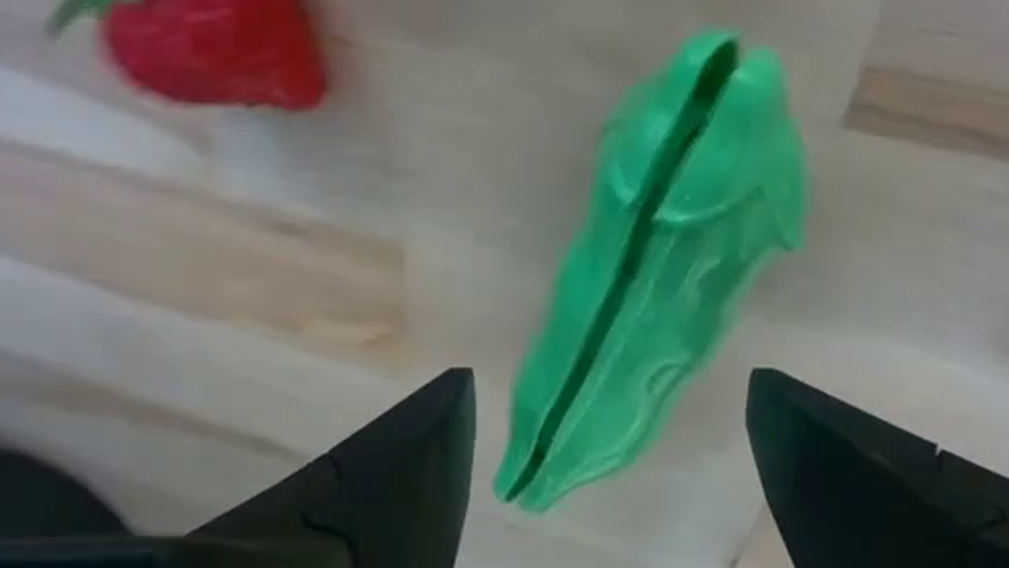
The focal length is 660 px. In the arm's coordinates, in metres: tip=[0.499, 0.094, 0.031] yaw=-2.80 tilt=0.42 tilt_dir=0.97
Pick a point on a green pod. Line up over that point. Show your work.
Green pod: pixel (654, 344)
Where the gripper would land: (635, 391)
Gap right in the image ≈ 0.003 m
Gap up in the image ≈ 0.011 m
Image right, in the arm's axes = (cos(yaw), sin(yaw)) = (cos(-2.80), sin(-2.80)) = (-0.942, -0.335)
Image up, in the arm's axes = (-sin(yaw), cos(yaw)) = (0.335, -0.942)
Move = gap right * image right + gap up * image up = 0.003 * (-0.942, -0.335) + 0.011 * (0.335, -0.942) = (0.001, -0.011) m
Target = tip + move = (0.499, 0.094) + (0.001, -0.011) = (0.500, 0.083) m
Distance to move = sqrt(0.001^2 + (-0.011)^2) = 0.011 m
Lined up before the move (within 0.02 m)? 0.011 < 0.02, so yes
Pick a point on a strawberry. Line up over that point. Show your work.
Strawberry: pixel (209, 27)
Where the gripper would land: (635, 391)
Gap right in the image ≈ -0.075 m
Gap up in the image ≈ 0.053 m
Image right, in the arm's axes = (cos(yaw), sin(yaw)) = (cos(-2.80), sin(-2.80)) = (-0.942, -0.335)
Image up, in the arm's axes = (-sin(yaw), cos(yaw)) = (0.335, -0.942)
Move = gap right * image right + gap up * image up = -0.075 * (-0.942, -0.335) + 0.053 * (0.335, -0.942) = (0.088, -0.025) m
Target = tip + move = (0.499, 0.094) + (0.088, -0.025) = (0.587, 0.069) m
Distance to move = sqrt(0.088^2 + (-0.025)^2) = 0.091 m
Lined up before the move (within 0.02 m)? 0.091 >= 0.02, so no
